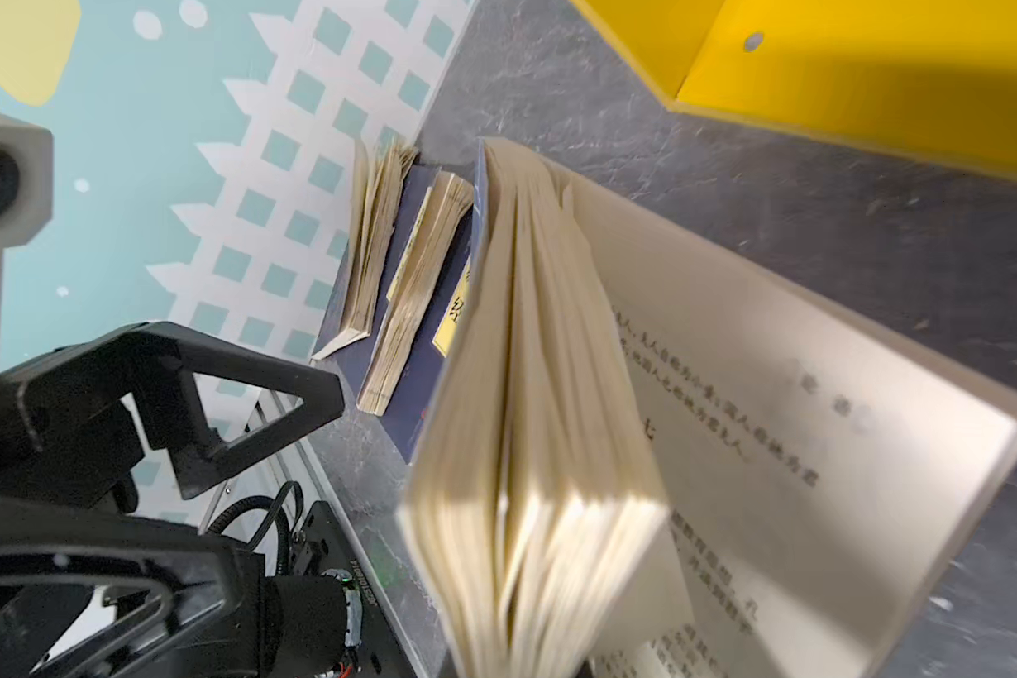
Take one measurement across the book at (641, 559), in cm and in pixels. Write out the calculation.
Physical span ≈ 6.6 cm
Edges: (419, 448), (872, 674)
Span in the image = √((872 − 419)² + (674 − 448)²) = 506 px
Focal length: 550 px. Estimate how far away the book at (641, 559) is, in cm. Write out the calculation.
Depth = focal length × physical span ÷ span in the image = 550 × 6.6 ÷ 506 = 7.2 cm
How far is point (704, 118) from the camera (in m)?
0.318
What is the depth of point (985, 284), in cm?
21.0
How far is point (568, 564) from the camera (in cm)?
6.6
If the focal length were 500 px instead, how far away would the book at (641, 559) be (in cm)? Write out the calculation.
Depth = focal length × physical span ÷ span in the image = 500 × 6.6 ÷ 506 = 6.5 cm
